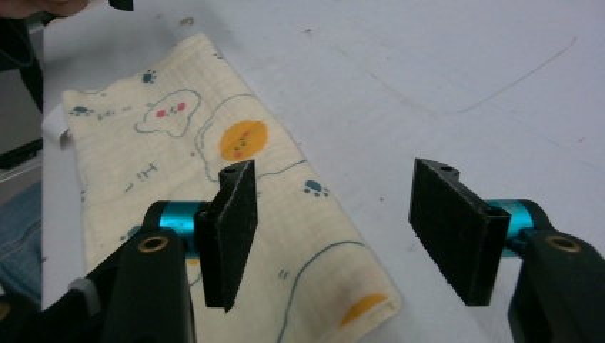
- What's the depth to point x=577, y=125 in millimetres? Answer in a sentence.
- Relative to the camera, point x=577, y=125 sits at a depth of 180 millimetres.
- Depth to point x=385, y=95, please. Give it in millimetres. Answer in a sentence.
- From where the picture was taken, point x=385, y=95 is about 224 millimetres away.
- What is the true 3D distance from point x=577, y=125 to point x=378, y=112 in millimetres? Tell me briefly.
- The estimated distance from point x=378, y=112 to point x=577, y=125 is 114 millimetres.
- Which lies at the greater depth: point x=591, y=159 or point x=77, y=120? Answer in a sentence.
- In terms of distance to the camera, between point x=591, y=159 and point x=77, y=120 the larger belongs to point x=77, y=120.
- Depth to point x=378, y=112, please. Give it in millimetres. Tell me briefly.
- Point x=378, y=112 appears at a camera distance of 216 millimetres.
